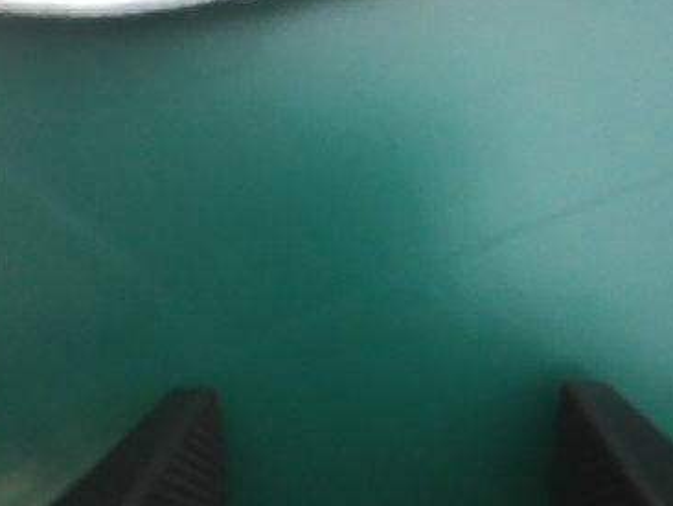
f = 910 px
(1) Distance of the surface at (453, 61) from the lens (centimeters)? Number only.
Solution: 11.8
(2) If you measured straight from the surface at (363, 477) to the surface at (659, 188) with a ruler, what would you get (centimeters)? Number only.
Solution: 5.5
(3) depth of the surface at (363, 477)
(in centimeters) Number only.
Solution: 12.4
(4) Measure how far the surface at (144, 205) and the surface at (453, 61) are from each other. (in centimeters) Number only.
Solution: 4.5
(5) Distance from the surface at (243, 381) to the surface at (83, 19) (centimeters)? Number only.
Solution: 5.2
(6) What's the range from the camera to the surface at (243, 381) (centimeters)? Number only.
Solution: 12.3
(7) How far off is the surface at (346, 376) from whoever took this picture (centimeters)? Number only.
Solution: 12.3
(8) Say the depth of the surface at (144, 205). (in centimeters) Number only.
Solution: 12.2
